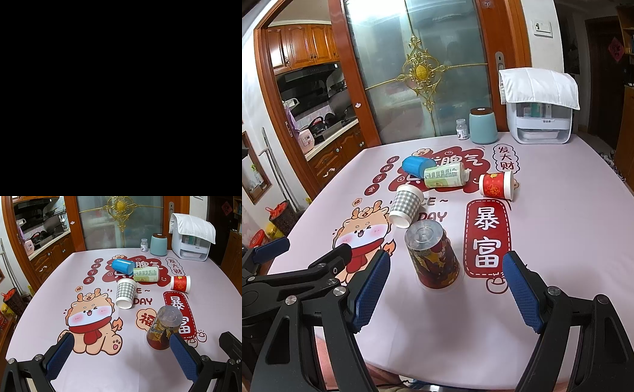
Input: Could you estimate how far the grey checked paper cup at 125,293 is from the camera? Answer in centimeters. Don't use digits.
Output: thirty-six centimetres
Input: Could you estimate how far the teal canister at 158,244 is from the camera? Answer in centimeters. Don't use digits.
Output: sixty-two centimetres
Input: Could you estimate how far the point at 209,244 is from the camera? Answer in centimeters. Don't use digits.
Output: fifty-three centimetres
